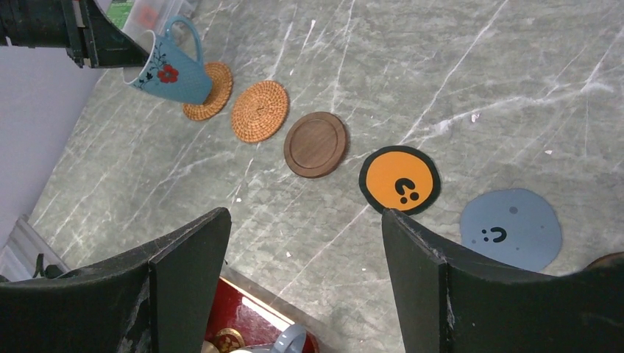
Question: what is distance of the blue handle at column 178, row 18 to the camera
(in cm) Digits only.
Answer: 44.7

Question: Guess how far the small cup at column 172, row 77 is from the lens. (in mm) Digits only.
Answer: 442

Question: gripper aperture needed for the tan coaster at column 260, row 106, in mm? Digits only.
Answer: 100

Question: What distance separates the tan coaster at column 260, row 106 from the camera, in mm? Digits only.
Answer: 471

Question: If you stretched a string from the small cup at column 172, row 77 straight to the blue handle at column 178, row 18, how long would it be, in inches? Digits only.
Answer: 3.4

